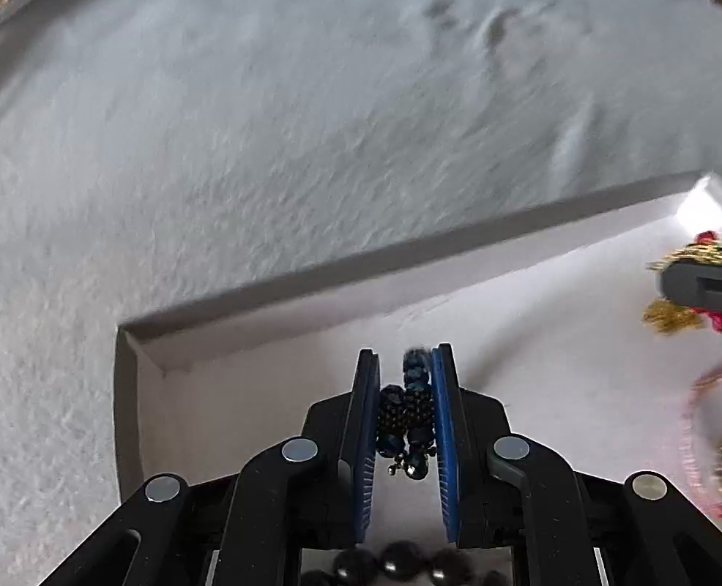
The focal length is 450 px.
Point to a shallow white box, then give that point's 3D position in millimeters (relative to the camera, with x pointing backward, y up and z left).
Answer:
(335,282), at (-161, 4, 9)

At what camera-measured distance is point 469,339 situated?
6.96 inches

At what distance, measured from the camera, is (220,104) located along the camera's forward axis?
0.271 m

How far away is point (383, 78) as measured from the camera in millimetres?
287

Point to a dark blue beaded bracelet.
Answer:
(408, 413)

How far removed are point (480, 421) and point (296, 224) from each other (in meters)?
0.152

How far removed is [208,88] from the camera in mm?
284

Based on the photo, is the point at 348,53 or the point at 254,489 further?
the point at 348,53

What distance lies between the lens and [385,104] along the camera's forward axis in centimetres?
26.9

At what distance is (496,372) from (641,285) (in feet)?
0.297

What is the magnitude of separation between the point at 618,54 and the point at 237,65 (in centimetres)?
35.8

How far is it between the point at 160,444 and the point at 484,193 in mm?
194

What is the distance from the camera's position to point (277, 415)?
0.161m

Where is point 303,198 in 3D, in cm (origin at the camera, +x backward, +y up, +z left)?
(-22.4, 4.7, 3.0)

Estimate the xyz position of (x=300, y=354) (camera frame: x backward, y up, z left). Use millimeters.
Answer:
(-174, -24, 24)

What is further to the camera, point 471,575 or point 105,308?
point 105,308

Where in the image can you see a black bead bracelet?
(401,564)

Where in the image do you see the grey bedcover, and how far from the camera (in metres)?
(187, 172), 0.234 metres

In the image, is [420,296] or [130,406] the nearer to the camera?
[130,406]

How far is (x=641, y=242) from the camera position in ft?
0.660

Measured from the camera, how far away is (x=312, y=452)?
3.04 inches
